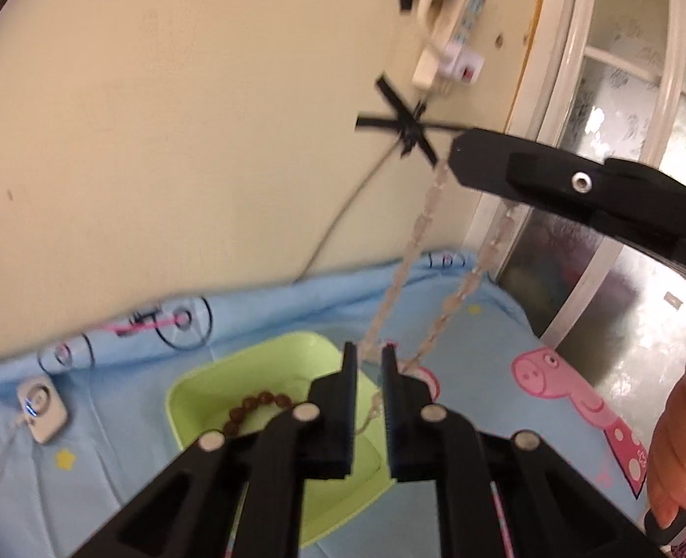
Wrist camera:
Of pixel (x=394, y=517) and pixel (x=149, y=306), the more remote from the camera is pixel (x=149, y=306).
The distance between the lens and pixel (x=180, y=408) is twenty-two centimetres.
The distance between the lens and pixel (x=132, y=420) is twenty-three centimetres.
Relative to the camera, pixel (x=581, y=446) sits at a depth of twenty-six centimetres.
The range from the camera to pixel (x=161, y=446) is twenty-two centimetres.
